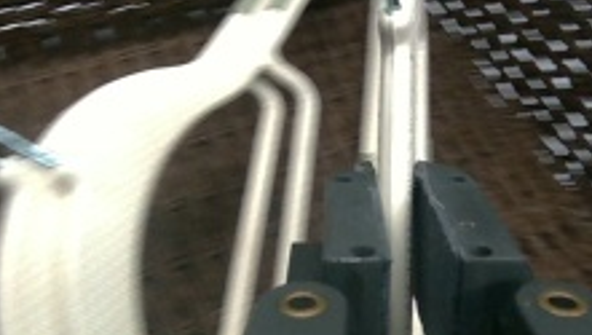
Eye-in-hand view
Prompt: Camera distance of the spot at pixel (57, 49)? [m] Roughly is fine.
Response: That's 0.28 m.

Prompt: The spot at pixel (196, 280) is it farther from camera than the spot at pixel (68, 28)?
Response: no

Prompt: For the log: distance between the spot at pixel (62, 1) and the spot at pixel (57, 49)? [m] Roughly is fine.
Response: Around 0.02 m.

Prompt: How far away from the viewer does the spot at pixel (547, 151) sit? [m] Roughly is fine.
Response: Estimated at 0.26 m.

